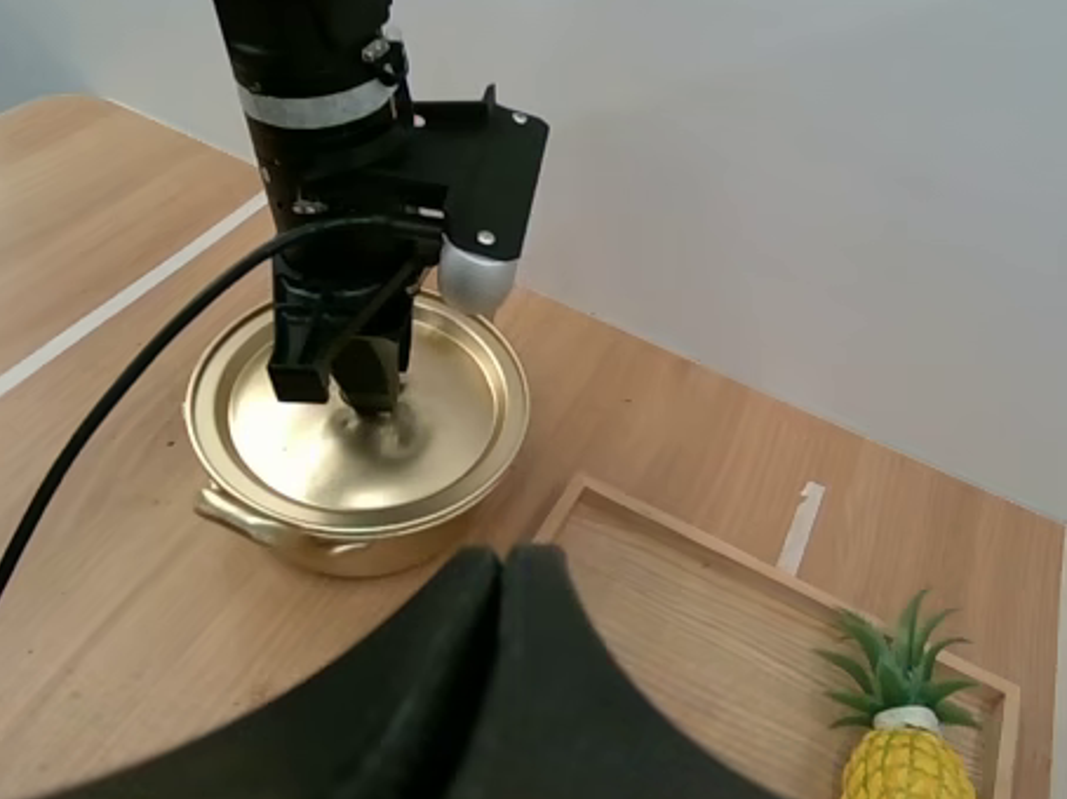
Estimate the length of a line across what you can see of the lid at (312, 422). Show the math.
Real span ≈ 16.5 cm
Edges: (190, 432), (527, 406)
Span in the image = √((527 − 190)² + (432 − 406)²) = 338 px
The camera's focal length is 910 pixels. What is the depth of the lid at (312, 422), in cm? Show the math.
Distance from the camera = focal length × real span / span in the image = 910 × 16.5 / 338 = 44.4 cm
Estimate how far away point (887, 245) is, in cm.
52.1
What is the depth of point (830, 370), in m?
0.59
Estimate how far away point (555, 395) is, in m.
0.59
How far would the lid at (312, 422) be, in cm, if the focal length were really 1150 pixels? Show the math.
Distance from the camera = focal length × real span / span in the image = 1150 × 16.5 / 338 = 56.1 cm
